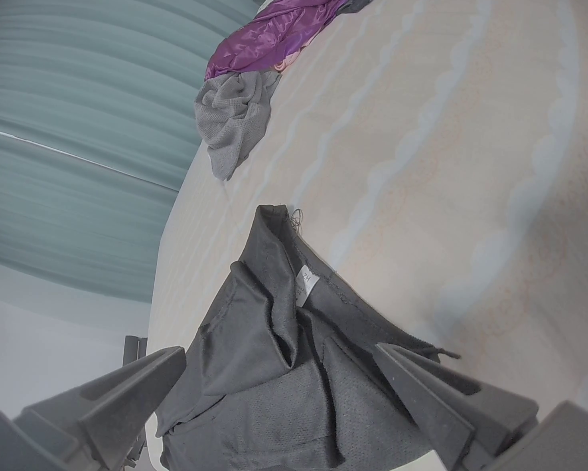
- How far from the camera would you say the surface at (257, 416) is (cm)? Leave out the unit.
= 12.5
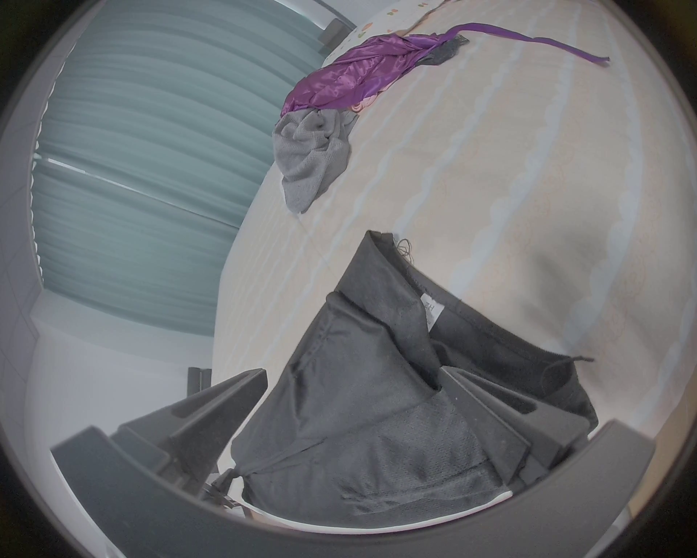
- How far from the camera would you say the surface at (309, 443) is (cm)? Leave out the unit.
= 16.2
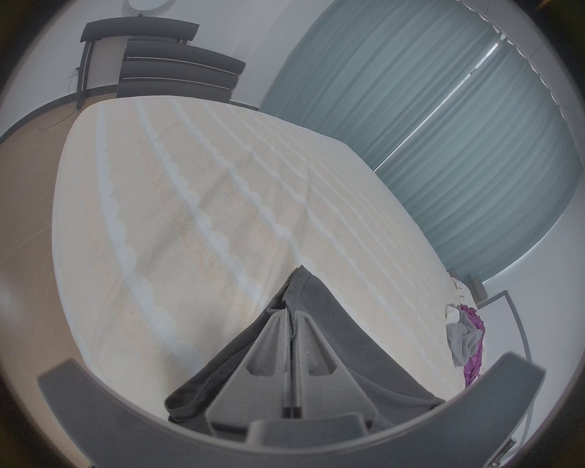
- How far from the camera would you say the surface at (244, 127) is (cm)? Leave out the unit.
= 31.3
